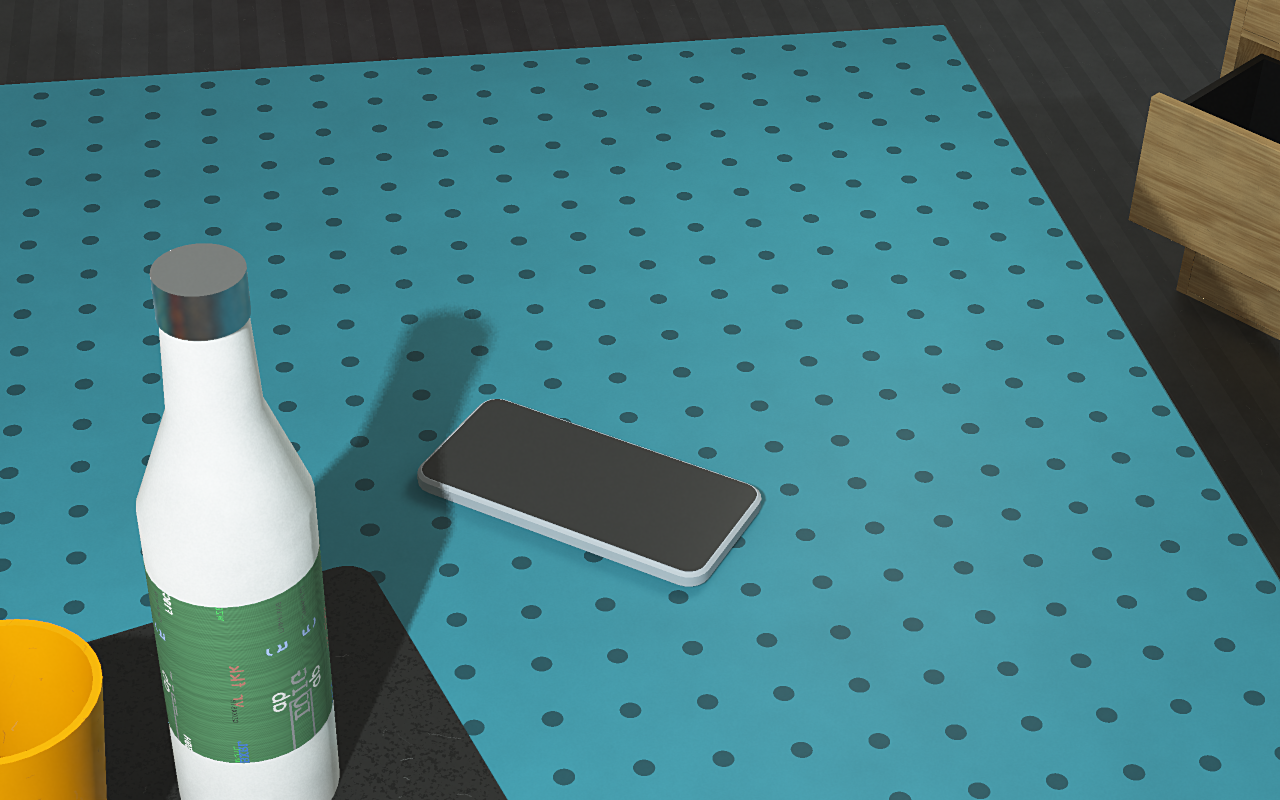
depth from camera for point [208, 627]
I'd say 738 mm.
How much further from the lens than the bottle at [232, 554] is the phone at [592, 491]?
The gap is 234 mm.
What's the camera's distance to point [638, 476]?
About 961 mm.
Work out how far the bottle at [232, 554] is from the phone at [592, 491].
That's roughly 260 mm.
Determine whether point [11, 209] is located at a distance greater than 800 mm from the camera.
Yes.
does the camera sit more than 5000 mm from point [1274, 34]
No.
